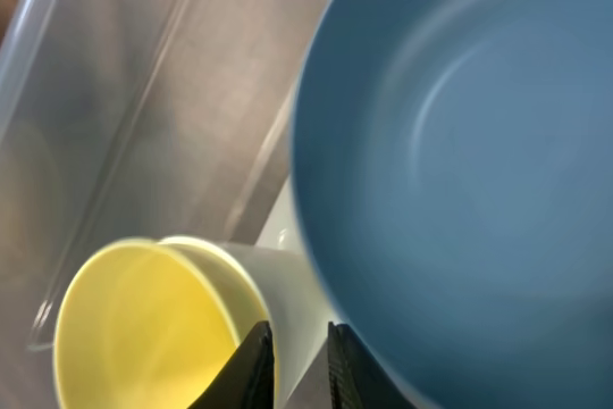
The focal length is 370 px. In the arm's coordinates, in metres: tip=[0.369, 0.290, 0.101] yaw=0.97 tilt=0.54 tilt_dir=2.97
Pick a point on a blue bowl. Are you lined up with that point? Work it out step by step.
Blue bowl: pixel (496, 169)
Going straight down, the gripper lands at: (340, 300)
Error right in the picture ~ 0.066 m
Error up in the picture ~ 0.055 m
Picture right, in the arm's axes = (cos(yaw), sin(yaw)) = (cos(0.97), sin(0.97)) = (0.565, 0.825)
Picture up, in the arm's axes = (-sin(yaw), cos(yaw)) = (-0.825, 0.565)
Move = error right * picture right + error up * picture up = 0.066 * (0.565, 0.825) + 0.055 * (-0.825, 0.565) = (-0.008, 0.086) m
New position = tip + move = (0.369, 0.290) + (-0.008, 0.086) = (0.361, 0.376) m
Length of the move = sqrt((-0.008)**2 + 0.086**2) = 0.086 m
Lined up (within 0.02 m)? 0.086 >= 0.02, so no
